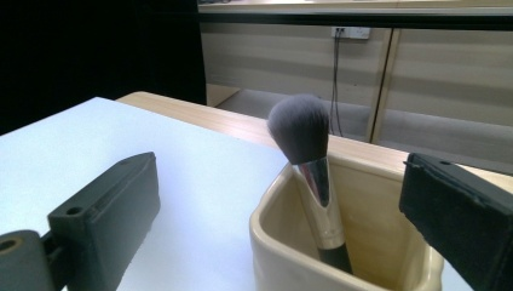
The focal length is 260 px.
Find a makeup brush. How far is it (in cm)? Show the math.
Location: (298, 123)
Endpoints: (289, 99), (344, 237)
Size in the image = sqrt((344 - 289)^2 + (237 - 99)^2) = 149 px
Actual size ≈ 8.7 cm
Depth = focal length * actual size / size in the image = 260 * 8.7 / 149 = 15.2 cm
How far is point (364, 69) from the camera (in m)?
1.299
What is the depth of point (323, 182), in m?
0.148
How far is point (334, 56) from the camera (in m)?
1.324
